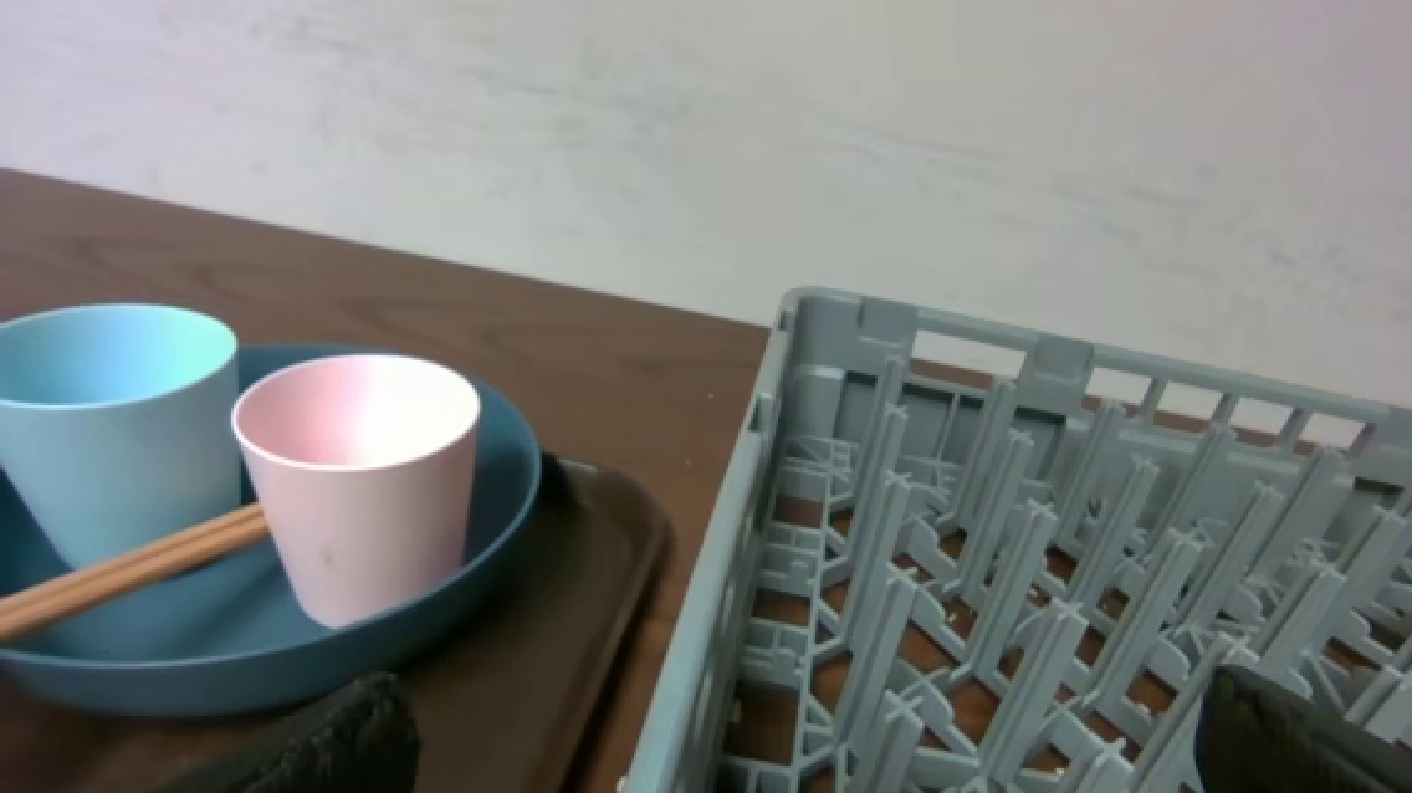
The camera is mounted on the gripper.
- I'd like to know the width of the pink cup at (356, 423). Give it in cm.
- 6.9 cm
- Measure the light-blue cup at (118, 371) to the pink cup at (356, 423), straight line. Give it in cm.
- 8.9 cm
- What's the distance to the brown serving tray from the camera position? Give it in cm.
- 29.2 cm
